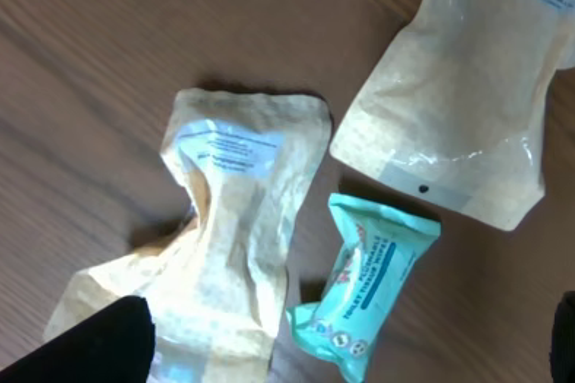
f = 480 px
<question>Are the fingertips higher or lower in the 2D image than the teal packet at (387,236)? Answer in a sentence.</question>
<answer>The fingertips are lower in the 2D image.</answer>
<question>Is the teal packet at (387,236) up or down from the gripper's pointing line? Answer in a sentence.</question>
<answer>For pointing at the teal packet at (387,236), the required vertical shift in the gripper's own frame is down.</answer>
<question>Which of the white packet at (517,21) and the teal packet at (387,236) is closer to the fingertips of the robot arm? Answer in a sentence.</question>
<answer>If you compare the white packet at (517,21) and the teal packet at (387,236), the one nearest the gripper jaws is the teal packet.</answer>
